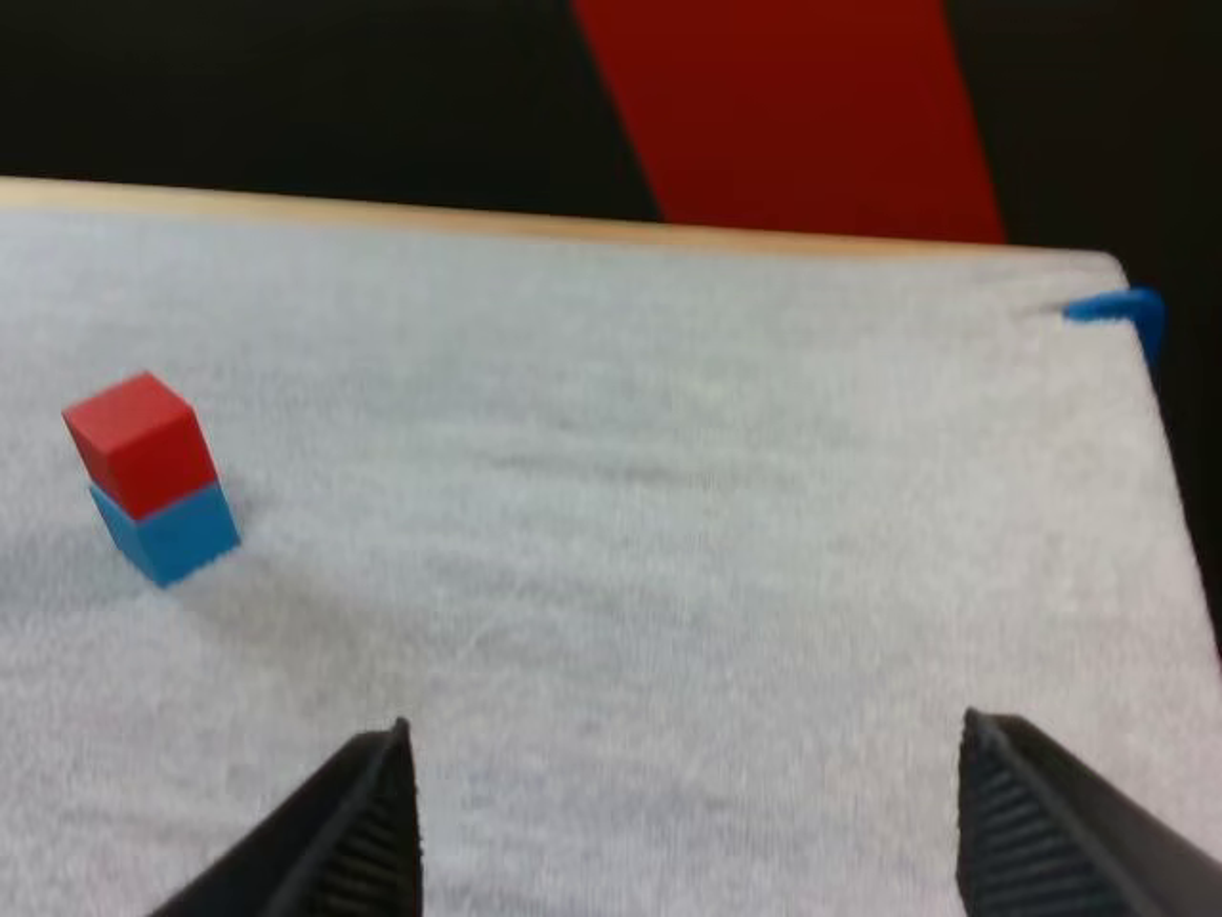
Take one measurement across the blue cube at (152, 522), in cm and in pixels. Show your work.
True span ≈ 5.4 cm
Opposite edges: (114, 541), (220, 489)
Apparent span = √((220 - 114)² + (541 - 489)²) = 118 px
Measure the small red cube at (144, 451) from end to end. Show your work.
True span ≈ 5.5 cm
Opposite edges: (112, 386), (171, 504)
Apparent span = √((171 - 112)² + (504 - 386)²) = 132 px
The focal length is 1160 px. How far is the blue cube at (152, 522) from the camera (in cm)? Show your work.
Depth = focal length · true span / apparent span = 1160 · 5.4 / 118 = 53.1 cm
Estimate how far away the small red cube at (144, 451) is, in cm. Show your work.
Depth = focal length · true span / apparent span = 1160 · 5.5 / 132 = 48.3 cm
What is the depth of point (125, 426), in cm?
47.7
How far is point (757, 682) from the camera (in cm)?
46.1
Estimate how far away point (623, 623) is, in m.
0.488
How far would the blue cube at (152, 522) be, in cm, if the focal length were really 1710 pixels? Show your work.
Depth = focal length · true span / apparent span = 1710 · 5.4 / 118 = 78.3 cm
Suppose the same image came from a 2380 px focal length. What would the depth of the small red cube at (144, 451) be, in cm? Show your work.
Depth = focal length · true span / apparent span = 2380 · 5.5 / 132 = 99.2 cm
